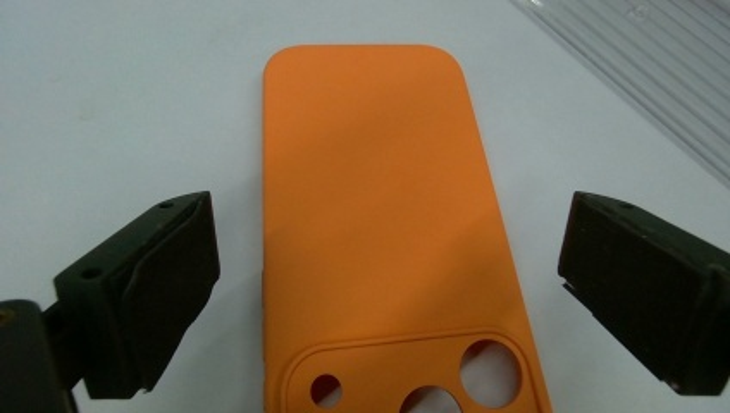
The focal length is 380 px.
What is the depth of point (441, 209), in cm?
11.9
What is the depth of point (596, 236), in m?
0.081
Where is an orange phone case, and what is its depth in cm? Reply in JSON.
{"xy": [379, 214], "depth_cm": 11.6}
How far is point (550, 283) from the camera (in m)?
0.125
